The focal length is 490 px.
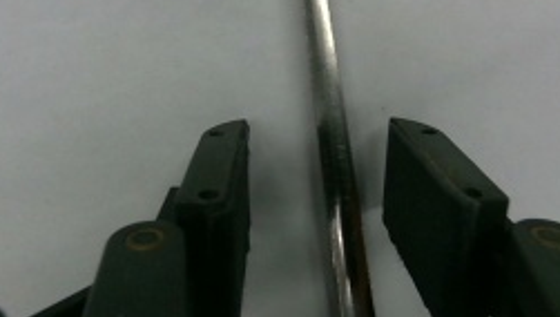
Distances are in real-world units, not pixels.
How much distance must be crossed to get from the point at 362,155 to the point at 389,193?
0.071 ft

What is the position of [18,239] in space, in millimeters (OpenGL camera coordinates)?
(-59, -18, -110)

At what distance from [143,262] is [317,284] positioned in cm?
6.4

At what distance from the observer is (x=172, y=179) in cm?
11.1

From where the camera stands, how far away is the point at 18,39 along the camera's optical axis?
4.06 inches

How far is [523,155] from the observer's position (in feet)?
0.378

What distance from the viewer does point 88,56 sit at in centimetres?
10.5

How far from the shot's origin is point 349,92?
11.0cm

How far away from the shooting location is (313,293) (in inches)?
4.63

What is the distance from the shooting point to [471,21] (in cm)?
10.9

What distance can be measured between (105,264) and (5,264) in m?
0.065

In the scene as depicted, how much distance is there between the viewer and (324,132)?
110 mm

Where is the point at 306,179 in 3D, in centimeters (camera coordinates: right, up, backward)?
(0.6, -0.5, -11.3)

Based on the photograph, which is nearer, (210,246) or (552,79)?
(210,246)

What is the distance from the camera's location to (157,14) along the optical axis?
0.342ft

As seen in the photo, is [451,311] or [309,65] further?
[309,65]

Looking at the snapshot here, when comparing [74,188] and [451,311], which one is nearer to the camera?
[451,311]

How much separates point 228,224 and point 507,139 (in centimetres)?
7.7

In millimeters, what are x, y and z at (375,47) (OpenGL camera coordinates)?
(22, 25, -109)

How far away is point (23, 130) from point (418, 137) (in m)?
0.084
